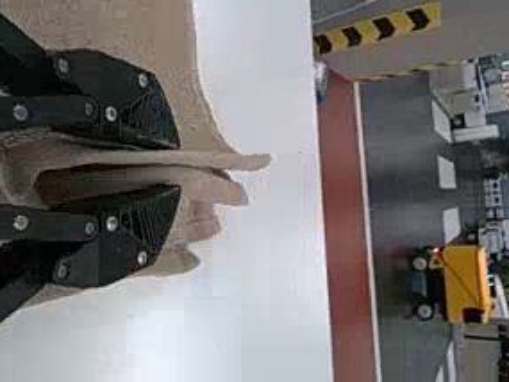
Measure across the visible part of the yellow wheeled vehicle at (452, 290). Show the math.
True size: about 71.3 cm
Opposite edges: (449, 247), (455, 320)
Size in the image = sqrt((455 - 449)^2 + (320 - 247)^2) = 73 px
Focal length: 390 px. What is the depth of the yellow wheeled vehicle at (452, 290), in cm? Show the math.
Distance = focal length * true size / size in the image = 390 * 71.3 / 73 = 380.9 cm
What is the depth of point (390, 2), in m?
2.07
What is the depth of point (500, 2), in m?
1.89
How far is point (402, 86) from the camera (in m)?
4.89
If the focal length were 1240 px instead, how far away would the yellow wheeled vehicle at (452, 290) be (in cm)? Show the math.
Distance = focal length * true size / size in the image = 1240 * 71.3 / 73 = 1211.1 cm
